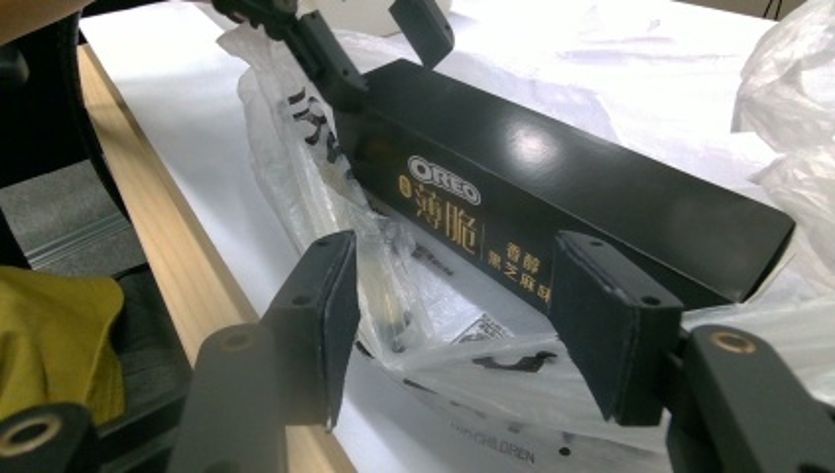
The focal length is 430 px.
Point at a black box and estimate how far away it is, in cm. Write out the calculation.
Pixel: (499, 178)
Endpoints: (516, 292), (581, 131)
Size in the image = sqrt((581 - 516)^2 + (292 - 131)^2) = 174 px
Actual size ≈ 6.9 cm
Depth = focal length * actual size / size in the image = 430 * 6.9 / 174 = 17.1 cm
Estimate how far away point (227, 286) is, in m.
0.213
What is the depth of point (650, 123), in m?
0.279
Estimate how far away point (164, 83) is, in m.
0.364
